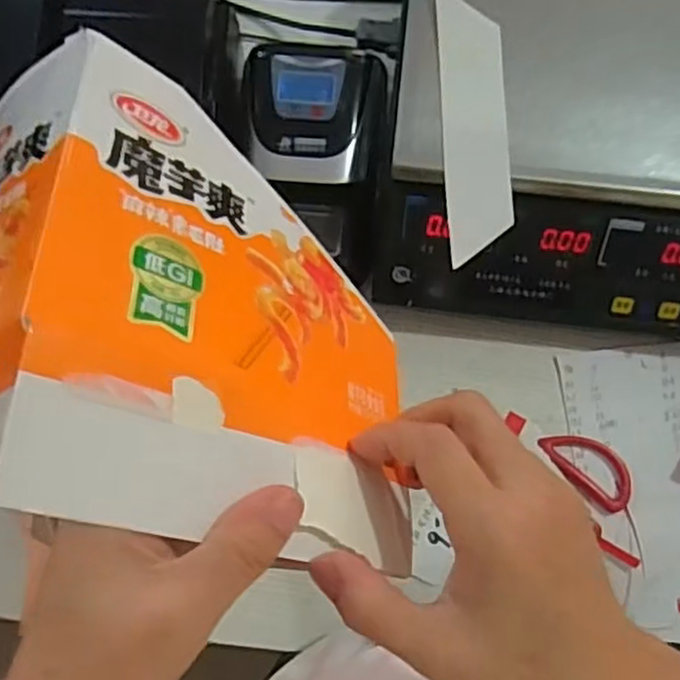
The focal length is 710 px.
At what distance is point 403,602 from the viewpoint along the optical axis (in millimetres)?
232

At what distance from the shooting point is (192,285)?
0.843ft

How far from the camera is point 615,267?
540mm

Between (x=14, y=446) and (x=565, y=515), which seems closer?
(x=14, y=446)

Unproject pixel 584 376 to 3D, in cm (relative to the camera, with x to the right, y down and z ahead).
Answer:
(20.7, 3.1, 58.7)

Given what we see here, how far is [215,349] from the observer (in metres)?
0.249

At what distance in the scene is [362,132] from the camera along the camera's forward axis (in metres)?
0.588

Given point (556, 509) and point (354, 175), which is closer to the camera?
point (556, 509)

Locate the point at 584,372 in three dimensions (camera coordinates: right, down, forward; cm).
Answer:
(20.7, 2.8, 58.8)

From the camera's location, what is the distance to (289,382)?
266 millimetres

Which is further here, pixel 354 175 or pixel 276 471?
pixel 354 175

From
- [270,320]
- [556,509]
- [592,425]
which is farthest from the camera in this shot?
[592,425]

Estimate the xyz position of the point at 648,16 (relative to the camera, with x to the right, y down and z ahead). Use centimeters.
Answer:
(22.2, -23.1, 51.9)

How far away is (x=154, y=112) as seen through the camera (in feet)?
0.933

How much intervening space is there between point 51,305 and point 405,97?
0.370 metres

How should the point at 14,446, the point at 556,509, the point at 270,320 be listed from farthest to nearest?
the point at 270,320 → the point at 556,509 → the point at 14,446

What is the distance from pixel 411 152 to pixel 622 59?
16.9cm

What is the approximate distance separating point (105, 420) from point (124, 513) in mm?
30

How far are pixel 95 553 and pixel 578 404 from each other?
0.455 meters

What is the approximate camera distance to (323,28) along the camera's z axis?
67.6cm

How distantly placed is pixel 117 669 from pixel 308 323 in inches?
5.62

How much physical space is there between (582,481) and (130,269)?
0.436 metres

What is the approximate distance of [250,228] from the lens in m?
0.291
